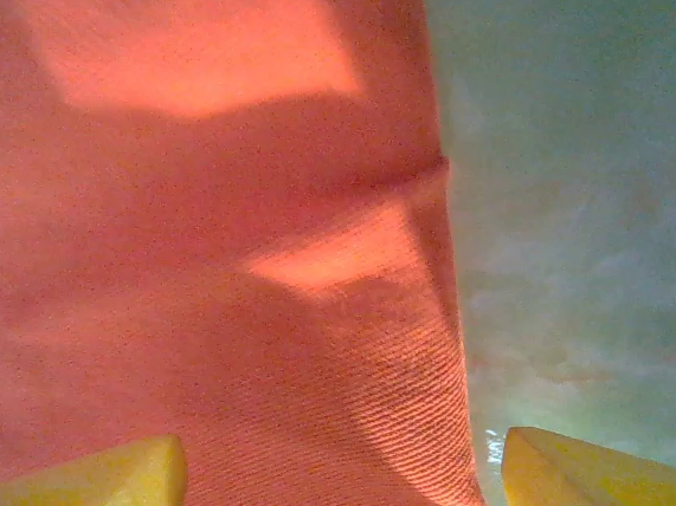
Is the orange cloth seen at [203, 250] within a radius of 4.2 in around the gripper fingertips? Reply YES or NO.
YES
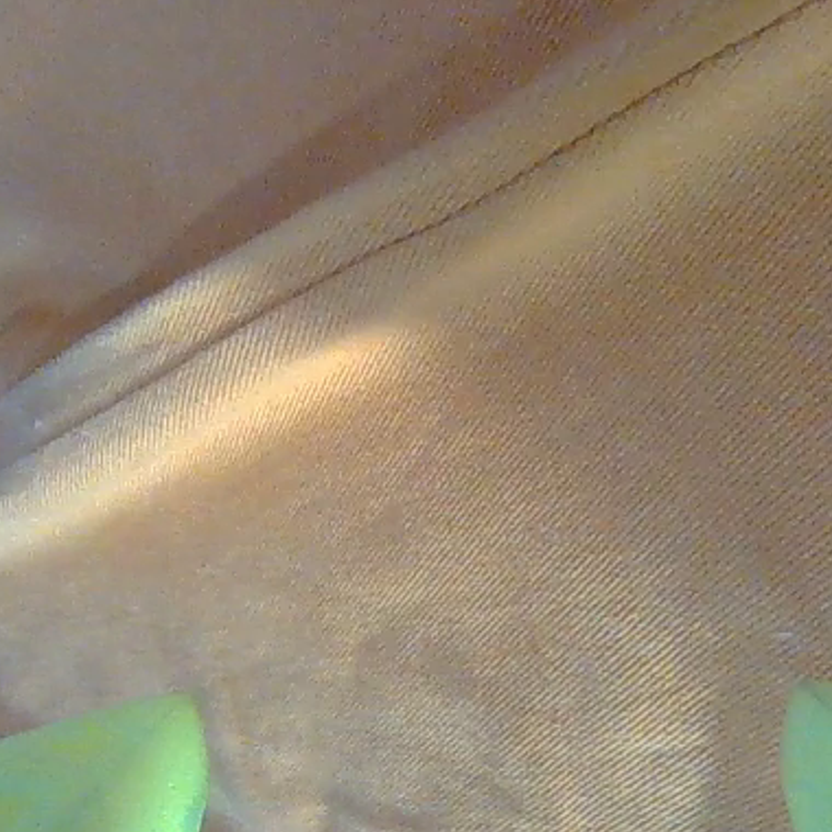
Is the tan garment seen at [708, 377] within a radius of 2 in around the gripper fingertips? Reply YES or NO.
NO
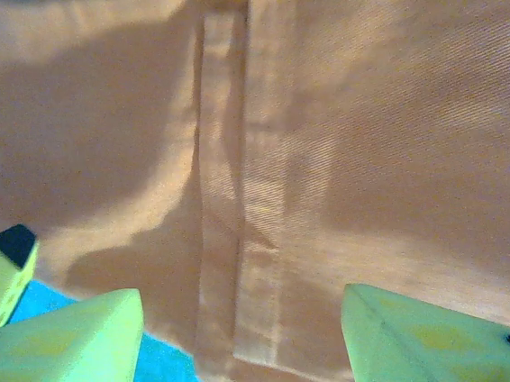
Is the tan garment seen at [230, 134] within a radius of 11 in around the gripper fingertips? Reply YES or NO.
YES
